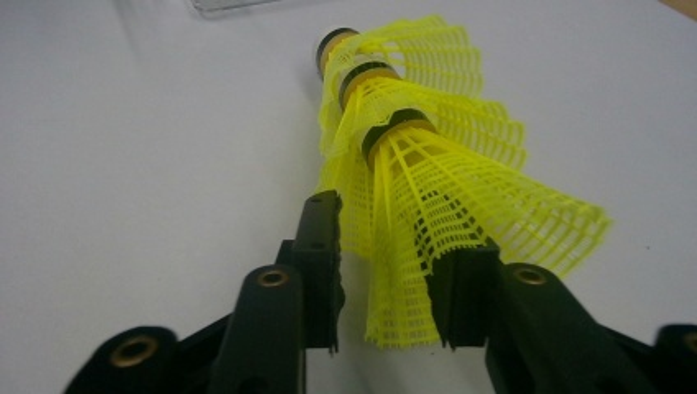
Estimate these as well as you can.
[INFO] farther item, the surface at (60, 263) vs the surface at (484, 343): the surface at (60, 263)
[INFO] farther one between the surface at (283, 232) and the surface at (382, 311): the surface at (283, 232)
[INFO] depth to the surface at (101, 33): 7 in
[INFO] depth reading for the surface at (433, 352): 4 in
[INFO] depth to the surface at (132, 278): 5 in
